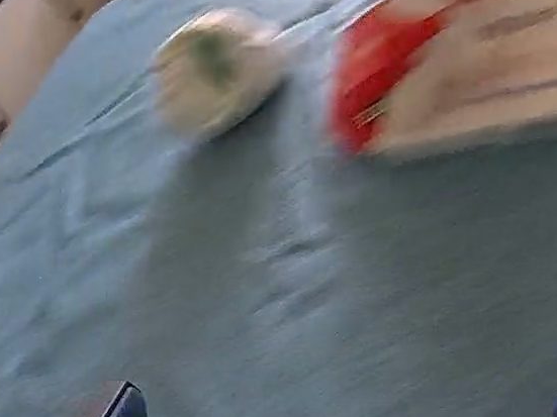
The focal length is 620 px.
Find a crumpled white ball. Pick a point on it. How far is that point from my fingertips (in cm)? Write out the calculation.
Where the fingertips would meet: pixel (352, 392), depth ≈ 12.9 cm
Crumpled white ball: pixel (218, 71), depth ≈ 29.1 cm
Ahead = object depth - fingertip depth = 29.1 - 12.9 = 16.2 cm
Right of the fingertips ≈ -6.3 cm
Down from the fingertips ≈ -11.0 cm
Distance = √(ahead² + right² + down²) = √(16.2² + (-6.3)² + (-11.0)²) = 20.6 cm
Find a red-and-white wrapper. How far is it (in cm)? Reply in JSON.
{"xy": [512, 61], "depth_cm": 20.0}
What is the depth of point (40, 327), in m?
0.288
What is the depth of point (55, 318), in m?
0.287
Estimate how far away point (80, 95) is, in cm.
47.2
